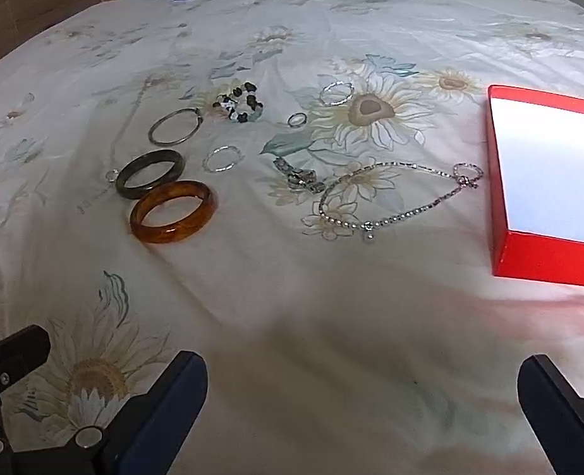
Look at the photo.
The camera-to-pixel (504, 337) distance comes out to 18.6 cm.
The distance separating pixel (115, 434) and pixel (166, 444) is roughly 1.5 cm.
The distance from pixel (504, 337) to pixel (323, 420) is 10.8 cm.
